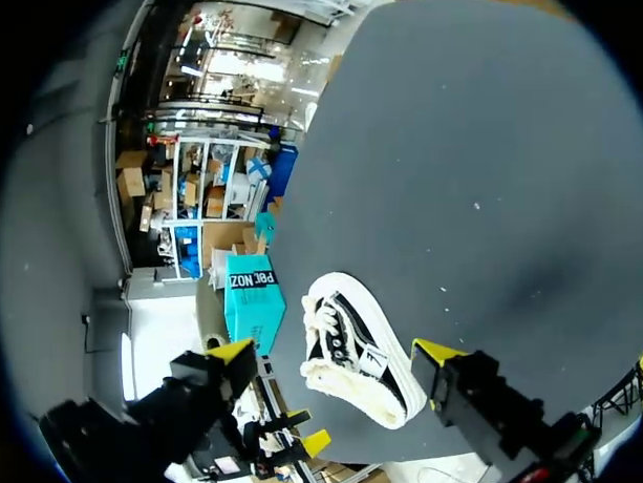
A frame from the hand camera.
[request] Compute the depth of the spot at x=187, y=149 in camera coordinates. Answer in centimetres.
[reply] 216.9
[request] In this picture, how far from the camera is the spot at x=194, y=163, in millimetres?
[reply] 2308
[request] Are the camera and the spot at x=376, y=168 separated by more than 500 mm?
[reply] Nope.
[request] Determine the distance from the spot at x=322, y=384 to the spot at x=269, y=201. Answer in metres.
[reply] 2.407
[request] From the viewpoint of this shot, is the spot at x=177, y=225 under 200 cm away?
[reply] Nope.
